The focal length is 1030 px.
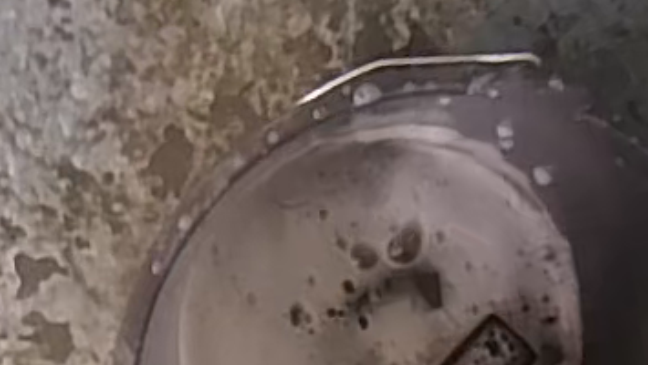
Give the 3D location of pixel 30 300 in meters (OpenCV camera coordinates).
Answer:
(-0.206, 0.082, 0.714)

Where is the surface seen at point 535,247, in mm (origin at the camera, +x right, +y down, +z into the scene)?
(142, 44, 698)

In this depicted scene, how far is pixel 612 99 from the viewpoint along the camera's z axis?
758 millimetres

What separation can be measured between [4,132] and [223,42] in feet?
0.541

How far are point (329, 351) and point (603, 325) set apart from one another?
0.575 ft

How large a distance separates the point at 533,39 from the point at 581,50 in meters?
0.036

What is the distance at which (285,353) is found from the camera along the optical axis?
67.5cm

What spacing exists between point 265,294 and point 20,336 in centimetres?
18.1

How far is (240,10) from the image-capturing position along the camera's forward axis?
72.7cm

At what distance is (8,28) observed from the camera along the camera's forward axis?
2.326 feet

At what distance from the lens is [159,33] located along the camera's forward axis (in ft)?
2.375

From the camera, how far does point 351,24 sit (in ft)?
2.410

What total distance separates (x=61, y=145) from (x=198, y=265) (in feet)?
0.453

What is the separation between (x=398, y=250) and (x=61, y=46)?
273 millimetres

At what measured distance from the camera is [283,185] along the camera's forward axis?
0.683 meters

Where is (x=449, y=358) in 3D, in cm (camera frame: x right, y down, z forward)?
(8.3, 11.7, 68.6)

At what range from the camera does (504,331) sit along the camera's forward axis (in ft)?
2.257

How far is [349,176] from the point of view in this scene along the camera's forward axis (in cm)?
68.7

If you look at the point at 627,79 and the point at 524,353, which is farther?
the point at 627,79
